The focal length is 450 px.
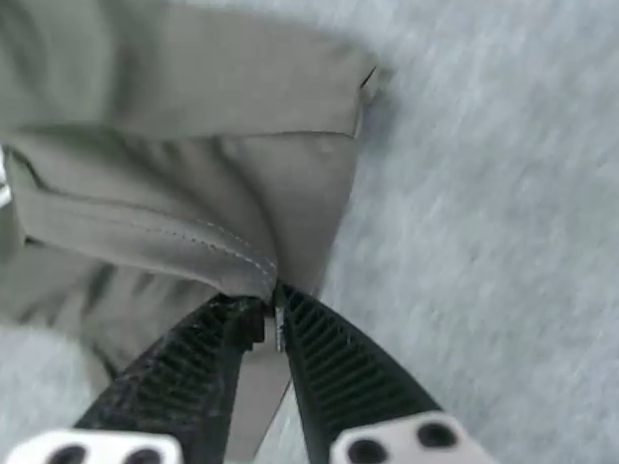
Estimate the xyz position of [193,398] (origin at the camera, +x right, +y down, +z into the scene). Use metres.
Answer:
(-0.023, 0.032, 0.089)

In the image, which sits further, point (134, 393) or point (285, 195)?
point (285, 195)

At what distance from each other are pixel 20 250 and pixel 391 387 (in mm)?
215

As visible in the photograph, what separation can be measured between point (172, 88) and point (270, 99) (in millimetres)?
49

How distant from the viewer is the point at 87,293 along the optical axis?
0.772ft

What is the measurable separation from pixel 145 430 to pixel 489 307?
0.24m

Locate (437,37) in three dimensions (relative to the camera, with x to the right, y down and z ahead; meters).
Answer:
(0.071, -0.108, 0.254)

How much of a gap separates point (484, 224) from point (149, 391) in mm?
229

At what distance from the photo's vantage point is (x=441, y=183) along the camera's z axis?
0.27 metres

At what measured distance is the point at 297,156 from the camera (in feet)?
0.77

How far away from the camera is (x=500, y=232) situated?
0.27 meters

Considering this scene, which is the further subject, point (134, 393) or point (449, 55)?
point (449, 55)

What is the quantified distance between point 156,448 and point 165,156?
0.553ft

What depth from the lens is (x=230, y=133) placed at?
23.1cm

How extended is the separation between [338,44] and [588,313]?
222 mm

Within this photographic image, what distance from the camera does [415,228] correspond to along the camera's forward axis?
268 millimetres

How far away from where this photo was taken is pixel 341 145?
23.5 cm

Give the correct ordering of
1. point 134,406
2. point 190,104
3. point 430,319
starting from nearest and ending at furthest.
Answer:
point 134,406 → point 190,104 → point 430,319

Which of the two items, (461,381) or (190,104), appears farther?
(461,381)

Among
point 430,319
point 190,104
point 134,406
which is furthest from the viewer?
point 430,319

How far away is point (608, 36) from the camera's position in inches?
10.32

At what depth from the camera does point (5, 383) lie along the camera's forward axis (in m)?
0.26

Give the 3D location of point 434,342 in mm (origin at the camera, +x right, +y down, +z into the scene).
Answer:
(76, 67, 280)
